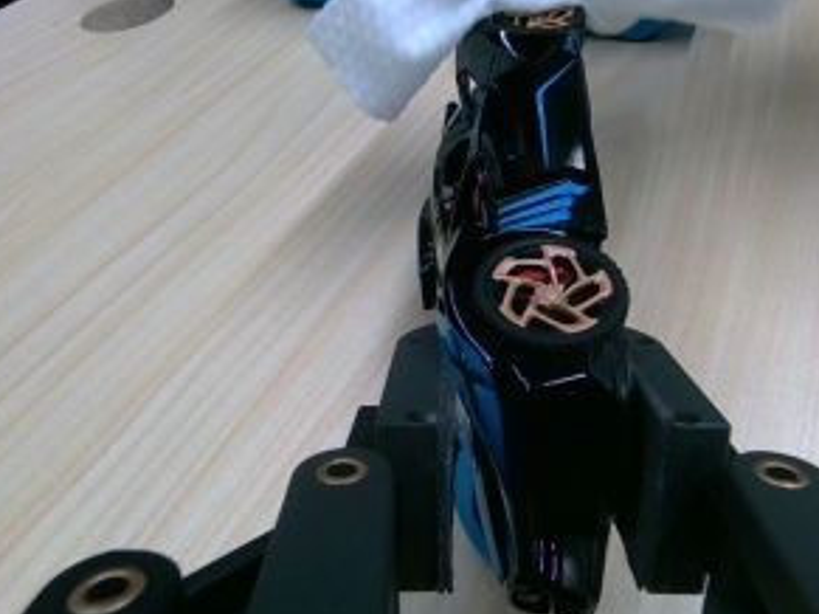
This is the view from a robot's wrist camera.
the white wipe distance to camera: 0.146 m
the wheel at pixel (547, 283) width, estimated: 0.019 m
depth at the wheel at pixel (547, 283): 0.076 m
